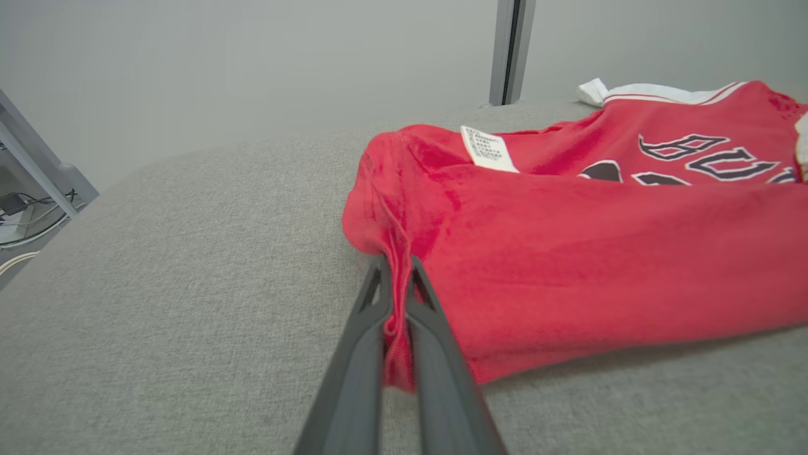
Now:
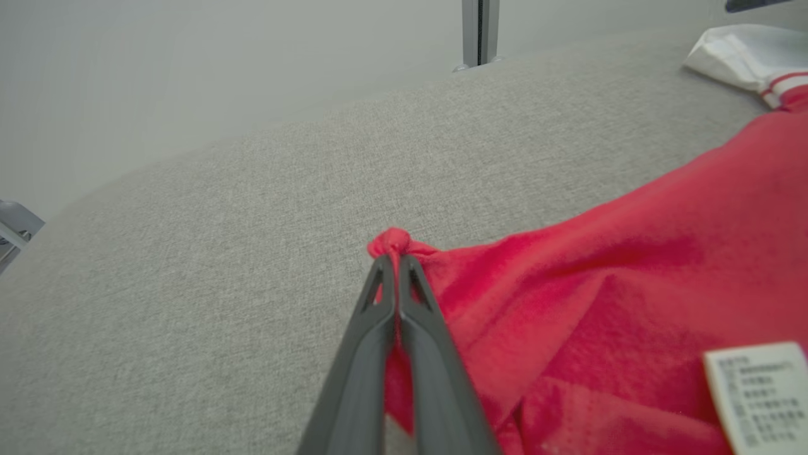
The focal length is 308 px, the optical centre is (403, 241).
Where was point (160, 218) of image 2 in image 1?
[224, 188]
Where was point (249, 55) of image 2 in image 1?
[303, 71]
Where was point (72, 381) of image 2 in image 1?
[149, 289]
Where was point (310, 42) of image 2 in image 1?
[357, 66]
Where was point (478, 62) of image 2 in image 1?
[503, 102]
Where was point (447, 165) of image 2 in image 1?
hidden
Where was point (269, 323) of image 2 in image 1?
[307, 265]
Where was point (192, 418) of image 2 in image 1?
[244, 317]
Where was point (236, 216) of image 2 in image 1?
[286, 193]
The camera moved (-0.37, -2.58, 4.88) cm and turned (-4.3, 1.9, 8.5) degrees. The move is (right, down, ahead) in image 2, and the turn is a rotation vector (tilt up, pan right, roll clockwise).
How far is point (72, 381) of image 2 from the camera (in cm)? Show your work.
Same point in image 1: (149, 289)
Lens distortion: too large to triangulate
Depth by eye ~ 13.4 cm
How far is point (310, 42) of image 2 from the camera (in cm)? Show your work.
Same point in image 1: (357, 66)
Lens distortion: small
Without the rotation = (357, 66) rotated by (4.3, -1.9, -8.5) degrees = (316, 43)
Parallax in x = 316 - 310 = 6 px, too small to triangulate
Depth by eye ~ 49.3 cm
